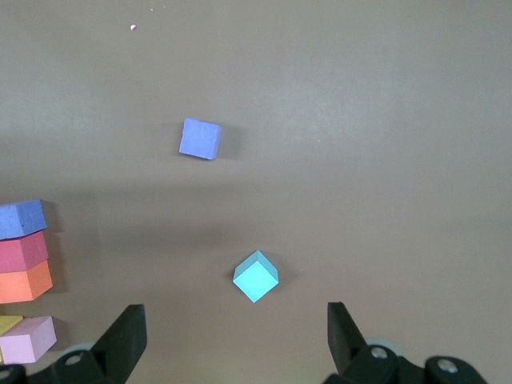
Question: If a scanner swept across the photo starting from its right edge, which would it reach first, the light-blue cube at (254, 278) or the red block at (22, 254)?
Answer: The light-blue cube

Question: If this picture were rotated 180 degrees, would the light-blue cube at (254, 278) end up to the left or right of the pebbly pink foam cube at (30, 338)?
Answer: Left

